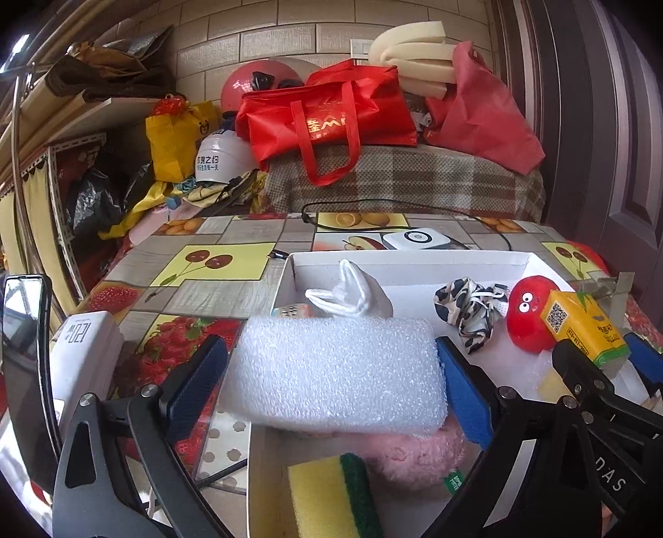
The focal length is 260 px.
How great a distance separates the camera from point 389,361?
9.5 centimetres

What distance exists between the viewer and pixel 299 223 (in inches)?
16.53

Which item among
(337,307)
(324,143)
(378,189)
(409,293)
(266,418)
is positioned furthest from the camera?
(378,189)

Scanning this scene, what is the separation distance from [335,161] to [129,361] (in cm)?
49.1

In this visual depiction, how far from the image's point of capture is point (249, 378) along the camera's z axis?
0.304 feet

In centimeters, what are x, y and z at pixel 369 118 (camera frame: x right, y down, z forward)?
(8.1, -30.5, 44.4)

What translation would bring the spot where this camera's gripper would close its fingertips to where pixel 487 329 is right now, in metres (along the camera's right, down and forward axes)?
(0.127, 0.012, 0.041)

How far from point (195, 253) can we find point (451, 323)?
0.346m

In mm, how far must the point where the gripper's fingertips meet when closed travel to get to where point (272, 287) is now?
154

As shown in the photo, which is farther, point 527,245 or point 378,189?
point 378,189

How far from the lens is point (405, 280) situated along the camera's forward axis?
0.246 metres

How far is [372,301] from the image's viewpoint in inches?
4.84

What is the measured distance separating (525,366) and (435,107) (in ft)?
2.156

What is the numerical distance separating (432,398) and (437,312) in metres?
0.124

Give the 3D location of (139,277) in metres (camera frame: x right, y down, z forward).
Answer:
(-0.266, 0.009, 0.287)

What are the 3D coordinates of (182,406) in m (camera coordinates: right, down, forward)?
(-0.047, 0.044, 0.064)

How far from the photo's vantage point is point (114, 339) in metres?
0.167

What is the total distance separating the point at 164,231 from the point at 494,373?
536 mm

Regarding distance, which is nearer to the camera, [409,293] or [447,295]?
[447,295]

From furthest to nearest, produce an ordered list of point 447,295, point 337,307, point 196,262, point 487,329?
point 196,262
point 447,295
point 487,329
point 337,307

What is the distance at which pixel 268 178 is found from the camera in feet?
1.795

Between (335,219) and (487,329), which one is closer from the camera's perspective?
(487,329)

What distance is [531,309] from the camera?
0.149m

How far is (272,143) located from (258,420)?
0.520 meters

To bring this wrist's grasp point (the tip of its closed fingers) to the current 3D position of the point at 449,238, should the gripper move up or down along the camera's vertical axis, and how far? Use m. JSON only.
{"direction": "up", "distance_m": 0.084}

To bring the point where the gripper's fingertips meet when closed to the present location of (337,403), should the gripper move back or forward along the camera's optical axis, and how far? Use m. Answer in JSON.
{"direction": "back", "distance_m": 0.045}

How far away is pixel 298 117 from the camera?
1.510 ft
